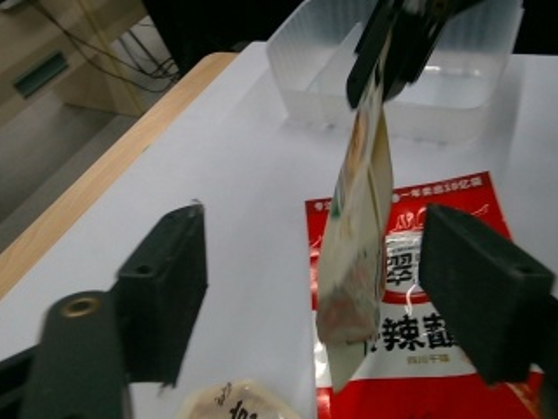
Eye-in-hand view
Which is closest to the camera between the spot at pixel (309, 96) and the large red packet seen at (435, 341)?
The large red packet seen at (435, 341)
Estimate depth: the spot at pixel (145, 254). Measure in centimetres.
Approximately 7.5 centimetres
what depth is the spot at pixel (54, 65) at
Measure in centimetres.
Approximately 134.3 centimetres
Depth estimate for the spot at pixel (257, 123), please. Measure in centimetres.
Approximately 47.2 centimetres
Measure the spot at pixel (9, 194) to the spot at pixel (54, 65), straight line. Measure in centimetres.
Approximately 57.0 centimetres
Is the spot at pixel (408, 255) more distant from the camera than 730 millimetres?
No
